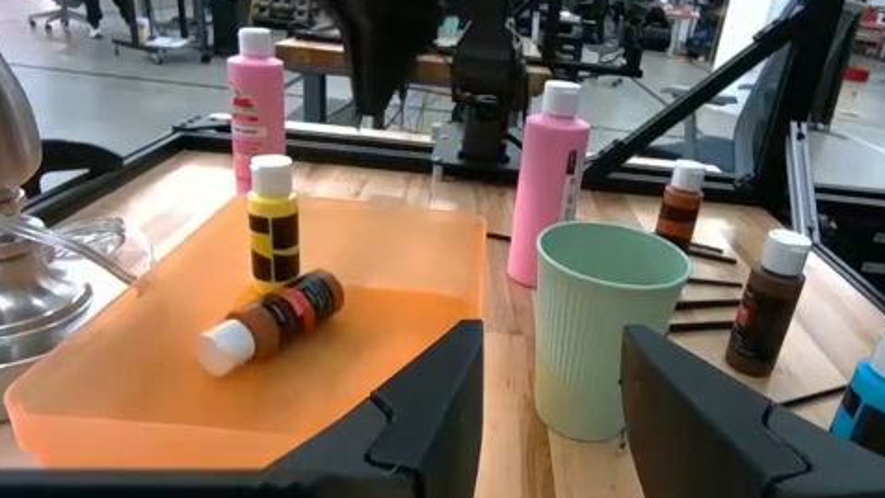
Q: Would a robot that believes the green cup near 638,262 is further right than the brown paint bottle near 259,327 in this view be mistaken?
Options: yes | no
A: no
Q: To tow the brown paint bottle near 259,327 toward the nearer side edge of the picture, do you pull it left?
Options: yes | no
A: yes
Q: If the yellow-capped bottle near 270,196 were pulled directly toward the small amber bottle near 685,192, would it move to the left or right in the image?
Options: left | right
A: right
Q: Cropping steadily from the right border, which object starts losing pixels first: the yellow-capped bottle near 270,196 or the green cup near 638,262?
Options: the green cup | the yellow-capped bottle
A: the green cup
